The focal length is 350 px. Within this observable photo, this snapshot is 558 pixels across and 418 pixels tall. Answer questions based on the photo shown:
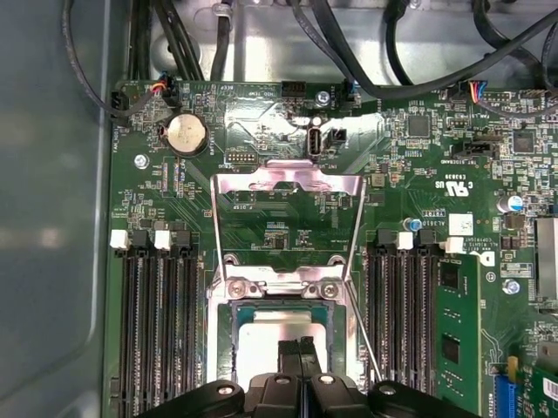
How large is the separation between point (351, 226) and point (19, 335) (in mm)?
145

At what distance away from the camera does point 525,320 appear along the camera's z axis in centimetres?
18.0

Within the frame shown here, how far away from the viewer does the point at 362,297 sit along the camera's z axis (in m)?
0.177

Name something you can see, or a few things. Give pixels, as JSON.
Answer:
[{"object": "cpu cover", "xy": [289, 185]}]

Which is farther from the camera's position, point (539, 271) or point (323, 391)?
point (539, 271)

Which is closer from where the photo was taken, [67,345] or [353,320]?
[67,345]

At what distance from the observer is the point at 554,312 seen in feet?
0.592

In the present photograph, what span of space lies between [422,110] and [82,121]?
0.559ft

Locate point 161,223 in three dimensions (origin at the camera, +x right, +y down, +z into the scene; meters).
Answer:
(-0.059, 0.006, 0.178)

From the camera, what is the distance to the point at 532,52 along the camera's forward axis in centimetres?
18.7

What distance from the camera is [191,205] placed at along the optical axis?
0.179 meters

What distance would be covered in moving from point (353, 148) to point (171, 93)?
0.097 meters

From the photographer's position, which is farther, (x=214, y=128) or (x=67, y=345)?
(x=214, y=128)

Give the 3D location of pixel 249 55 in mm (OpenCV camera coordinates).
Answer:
(-16, -91, 200)

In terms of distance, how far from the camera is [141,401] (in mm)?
170

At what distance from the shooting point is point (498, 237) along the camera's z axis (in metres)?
0.183

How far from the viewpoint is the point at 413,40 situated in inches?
7.94

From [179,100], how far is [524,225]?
0.196m
